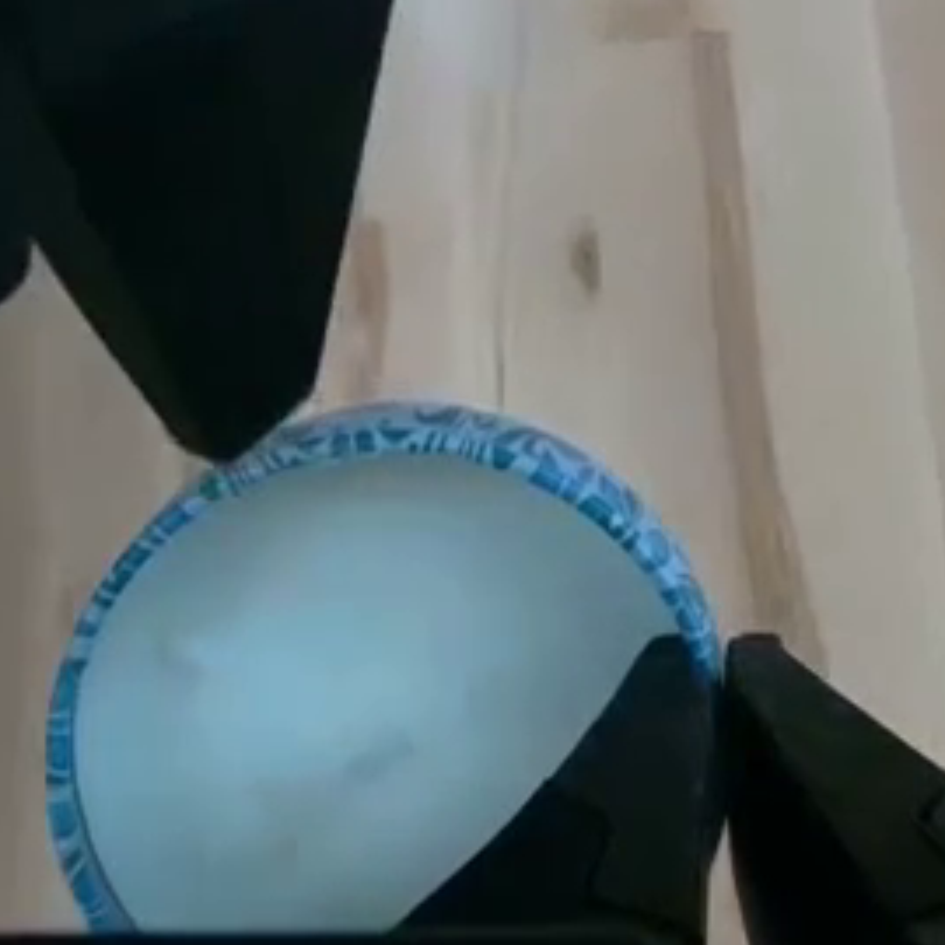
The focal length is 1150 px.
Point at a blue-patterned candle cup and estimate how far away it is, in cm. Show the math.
Position in the image: (372, 617)
Endpoints: (68, 880), (598, 466)
Apparent size = sqrt((598 - 68)^2 + (880 - 466)^2) = 673 px
Actual size ≈ 5.9 cm
Distance from the camera = focal length * actual size / apparent size = 1150 * 5.9 / 673 = 10.1 cm
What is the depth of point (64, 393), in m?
0.35
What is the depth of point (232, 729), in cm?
10.3
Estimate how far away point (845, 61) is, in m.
0.34
